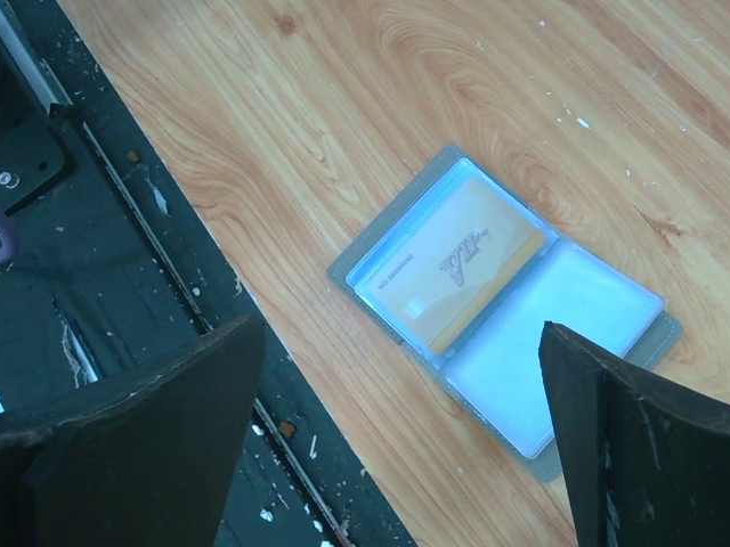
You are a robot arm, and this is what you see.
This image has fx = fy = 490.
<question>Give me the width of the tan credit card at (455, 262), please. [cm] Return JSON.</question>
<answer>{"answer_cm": 5.4}</answer>
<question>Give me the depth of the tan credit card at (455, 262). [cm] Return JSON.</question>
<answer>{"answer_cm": 26.0}</answer>
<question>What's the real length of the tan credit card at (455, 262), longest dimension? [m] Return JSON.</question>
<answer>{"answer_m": 0.086}</answer>
